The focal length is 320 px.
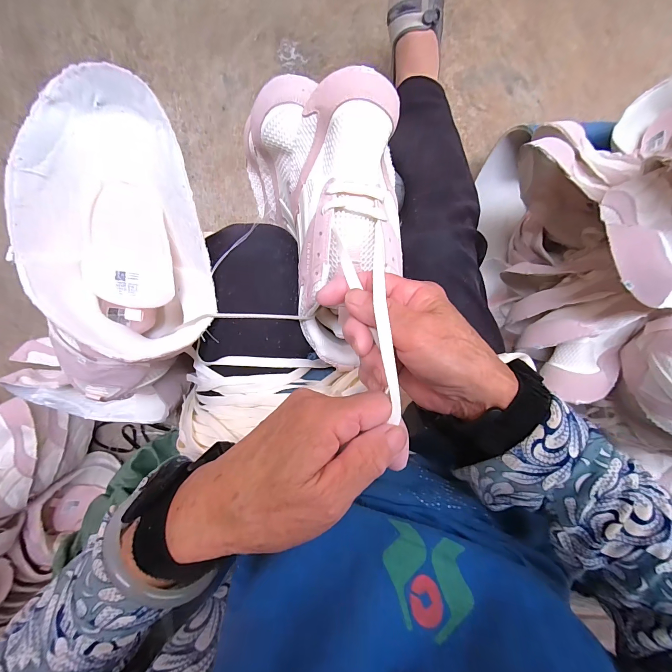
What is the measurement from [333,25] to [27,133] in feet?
1.91

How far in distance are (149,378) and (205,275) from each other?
17.3 cm

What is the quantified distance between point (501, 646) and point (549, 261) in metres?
0.52

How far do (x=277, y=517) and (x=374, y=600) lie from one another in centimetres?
9.6

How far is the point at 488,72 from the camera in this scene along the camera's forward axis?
598mm

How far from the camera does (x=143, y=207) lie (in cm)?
27.8

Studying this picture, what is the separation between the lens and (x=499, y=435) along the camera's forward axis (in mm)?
188

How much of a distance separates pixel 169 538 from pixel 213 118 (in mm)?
690

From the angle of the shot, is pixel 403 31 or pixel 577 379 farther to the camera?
pixel 403 31

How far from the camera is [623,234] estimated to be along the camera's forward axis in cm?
28.9

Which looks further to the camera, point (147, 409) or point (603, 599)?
point (147, 409)

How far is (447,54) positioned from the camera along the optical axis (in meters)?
0.59

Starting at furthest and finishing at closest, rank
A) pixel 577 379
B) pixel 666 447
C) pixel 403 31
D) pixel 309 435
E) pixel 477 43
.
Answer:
pixel 477 43
pixel 403 31
pixel 666 447
pixel 577 379
pixel 309 435

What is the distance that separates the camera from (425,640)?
7.20 inches

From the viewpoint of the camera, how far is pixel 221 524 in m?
0.15

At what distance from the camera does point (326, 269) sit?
25.3 cm

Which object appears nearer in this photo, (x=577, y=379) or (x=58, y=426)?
(x=577, y=379)

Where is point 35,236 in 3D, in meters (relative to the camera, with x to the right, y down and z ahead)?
(-0.244, -0.081, 0.257)

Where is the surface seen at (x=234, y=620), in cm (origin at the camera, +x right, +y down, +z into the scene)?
(-5.2, 14.5, 16.1)

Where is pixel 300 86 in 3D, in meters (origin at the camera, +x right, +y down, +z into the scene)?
(-0.030, -0.212, 0.269)

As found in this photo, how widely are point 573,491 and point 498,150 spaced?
0.59m

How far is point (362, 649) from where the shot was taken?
0.17m

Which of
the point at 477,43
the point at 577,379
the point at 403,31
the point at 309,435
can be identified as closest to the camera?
the point at 309,435
